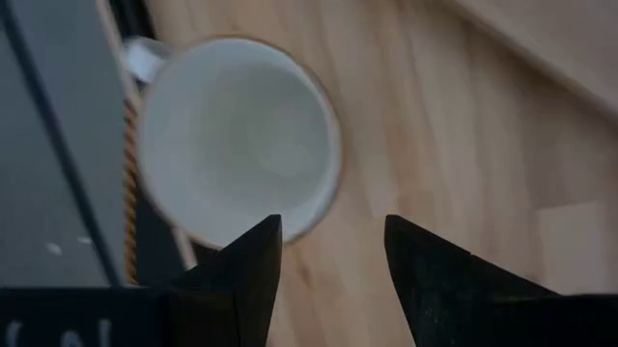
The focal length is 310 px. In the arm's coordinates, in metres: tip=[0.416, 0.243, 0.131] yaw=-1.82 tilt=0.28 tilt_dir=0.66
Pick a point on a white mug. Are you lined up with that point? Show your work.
White mug: at (238, 139)
Where the gripper would land: (364, 172)
Offset right in the picture ≈ -0.096 m
Offset up in the picture ≈ 0.024 m
Picture right, in the arm's axes = (cos(yaw), sin(yaw)) = (cos(-1.82), sin(-1.82)) = (-0.247, -0.969)
Picture up, in the arm's axes = (-sin(yaw), cos(yaw)) = (0.969, -0.247)
Move = offset right × picture right + offset up × picture up = -0.096 × (-0.247, -0.969) + 0.024 × (0.969, -0.247) = (0.047, 0.087) m
Goal = tip + move = (0.416, 0.243) + (0.047, 0.087) = (0.463, 0.330) m
Length of the move = √(0.047² + 0.087²) = 0.099 m
Lined up (within 0.02 m)? 0.099 ≥ 0.02, so no
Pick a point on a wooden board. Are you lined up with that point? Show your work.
Wooden board: at (563, 32)
Where the gripper would land: (364, 172)
Offset right in the picture ≈ 0.101 m
Offset up in the picture ≈ 0.081 m
Picture right, in the arm's axes = (cos(yaw), sin(yaw)) = (cos(-1.82), sin(-1.82)) = (-0.247, -0.969)
Picture up, in the arm's axes = (-sin(yaw), cos(yaw)) = (0.969, -0.247)
Move = offset right × picture right + offset up × picture up = 0.101 × (-0.247, -0.969) + 0.081 × (0.969, -0.247) = (0.054, -0.118) m
Goal = tip + move = (0.416, 0.243) + (0.054, -0.118) = (0.470, 0.125) m
Length of the move = √(0.054² + (-0.118)²) = 0.130 m
Lined up (within 0.02 m)? 0.130 ≥ 0.02, so no
